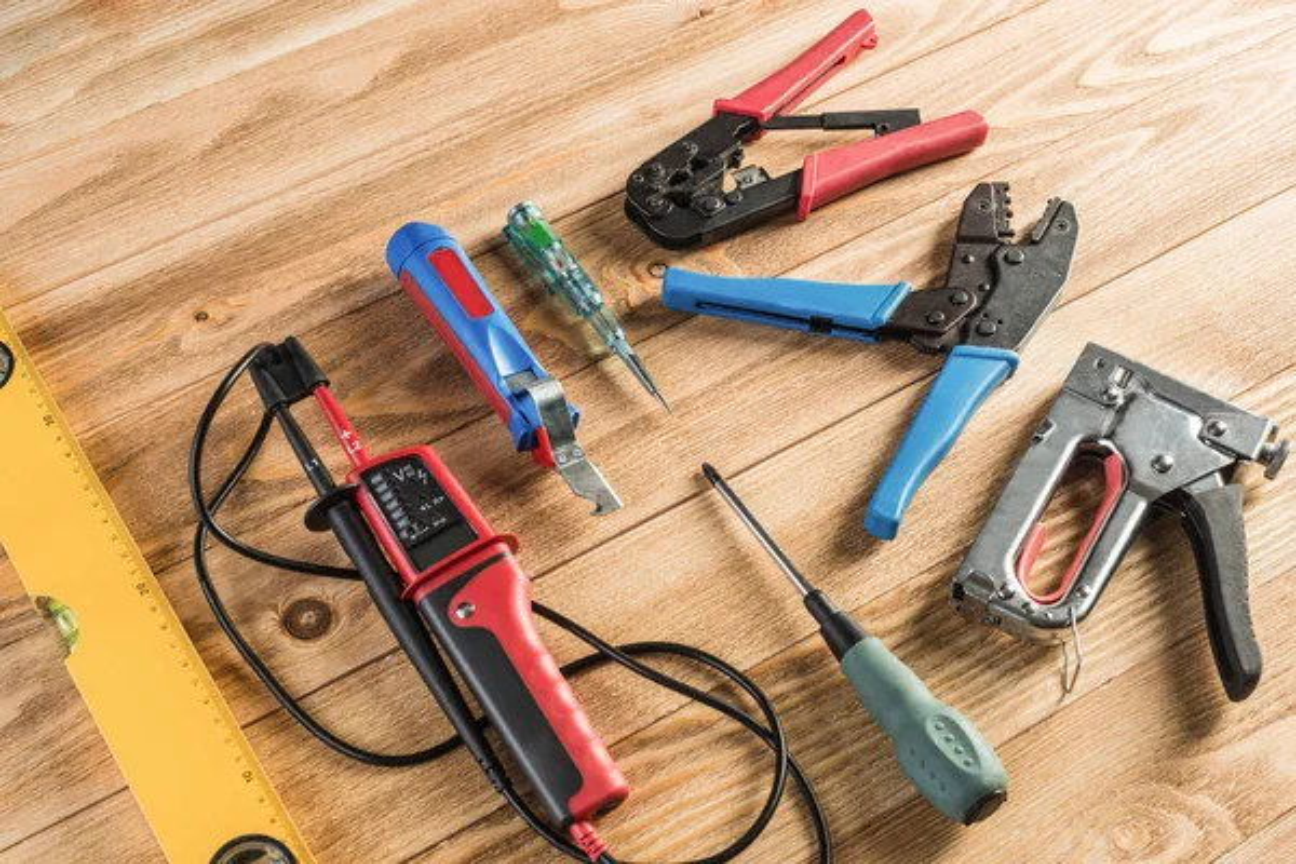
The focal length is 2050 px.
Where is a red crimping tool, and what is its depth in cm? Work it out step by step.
Pixel: (761, 109)
Edge pixels: (627, 208), (977, 113)
Apparent size = sqrt((977 - 627)^2 + (208 - 113)^2) = 363 px
Real size ≈ 20.9 cm
Depth = focal length * real size / apparent size = 2050 * 20.9 / 363 = 118.0 cm
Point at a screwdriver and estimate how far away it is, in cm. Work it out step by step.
Pixel: (897, 700)
Edge pixels: (703, 463), (992, 813)
Apparent size = sqrt((992 - 703)^2 + (813 - 463)^2) = 454 px
Real size ≈ 21.1 cm
Depth = focal length * real size / apparent size = 2050 * 21.1 / 454 = 95.3 cm
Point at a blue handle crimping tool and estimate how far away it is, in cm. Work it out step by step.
Pixel: (921, 318)
Edge pixels: (666, 305), (1059, 292)
Apparent size = sqrt((1059 - 666)^2 + (305 - 292)^2) = 393 px
Real size ≈ 21.5 cm
Depth = focal length * real size / apparent size = 2050 * 21.5 / 393 = 112.2 cm
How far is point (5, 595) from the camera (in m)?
1.05
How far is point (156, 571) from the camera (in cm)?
106.1
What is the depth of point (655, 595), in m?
1.05
